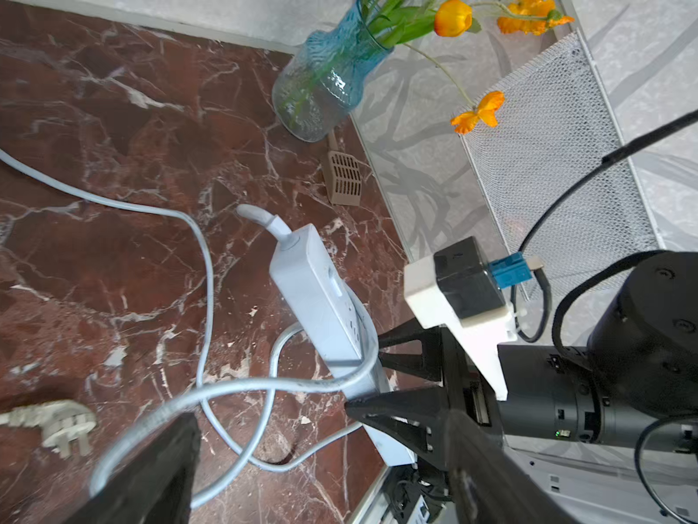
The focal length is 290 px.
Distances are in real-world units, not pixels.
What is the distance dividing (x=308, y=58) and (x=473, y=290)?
43.8 cm

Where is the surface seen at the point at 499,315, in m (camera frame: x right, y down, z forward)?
(0.079, 0.026, 0.165)

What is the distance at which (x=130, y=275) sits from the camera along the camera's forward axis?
0.298 meters

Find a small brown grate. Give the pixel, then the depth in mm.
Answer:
(342, 174), 564 mm

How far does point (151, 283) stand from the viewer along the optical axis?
31.2 cm

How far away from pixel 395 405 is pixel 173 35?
533 millimetres

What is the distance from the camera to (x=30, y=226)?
25.0cm

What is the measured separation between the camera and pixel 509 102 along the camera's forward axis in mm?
563

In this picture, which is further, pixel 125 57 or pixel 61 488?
pixel 125 57

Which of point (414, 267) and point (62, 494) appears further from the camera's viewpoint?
point (62, 494)

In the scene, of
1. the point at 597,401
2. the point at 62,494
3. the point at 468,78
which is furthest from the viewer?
the point at 468,78

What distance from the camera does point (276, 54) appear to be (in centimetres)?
54.7

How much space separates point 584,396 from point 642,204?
1.510 feet

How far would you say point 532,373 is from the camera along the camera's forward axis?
20.6 cm

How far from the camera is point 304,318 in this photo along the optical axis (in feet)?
0.605

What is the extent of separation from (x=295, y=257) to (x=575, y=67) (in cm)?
57.6

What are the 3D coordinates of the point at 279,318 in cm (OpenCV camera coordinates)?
(-10.3, 7.7, 41.8)

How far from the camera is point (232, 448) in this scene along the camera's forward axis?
0.331 meters
